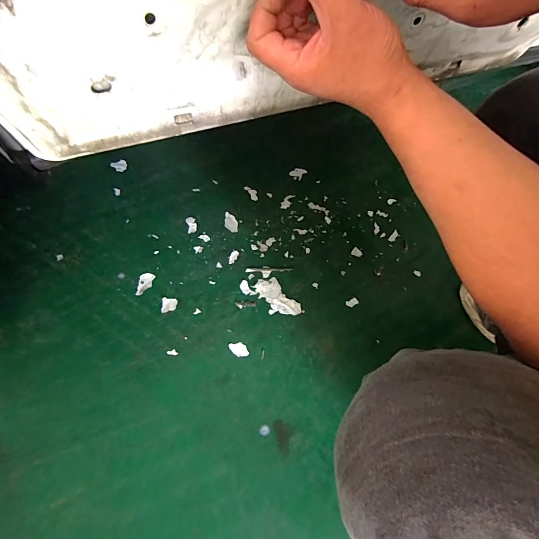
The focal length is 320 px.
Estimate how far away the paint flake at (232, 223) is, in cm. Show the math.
Edge pixels: (231, 214), (231, 232)
Actual size ~ 4.2 cm
Size in the image = 232 - 214 = 18 px
Distance from the camera = focal length * actual size / size in the image = 320 * 4.2 / 18 = 74.7 cm
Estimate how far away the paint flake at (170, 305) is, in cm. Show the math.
Edge pixels: (161, 304), (177, 304)
Actual size ~ 3.2 cm
Size in the image = 177 - 161 = 16 px
Distance from the camera = focal length * actual size / size in the image = 320 * 3.2 / 16 = 64.0 cm
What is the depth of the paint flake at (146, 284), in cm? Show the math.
Edge pixels: (147, 272), (141, 295)
Actual size ~ 4.7 cm
Size in the image = sqrt((147 - 141)**2 + (295 - 272)**2) = 24 px
Distance from the camera = focal length * actual size / size in the image = 320 * 4.7 / 24 = 62.7 cm
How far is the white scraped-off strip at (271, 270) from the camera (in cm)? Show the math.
Edge pixels: (245, 270), (292, 269)
Actual size ~ 9.8 cm
Size in the image = sqrt((292 - 245)**2 + (270 - 269)**2) = 47 px
Distance from the camera = focal length * actual size / size in the image = 320 * 9.8 / 47 = 66.7 cm
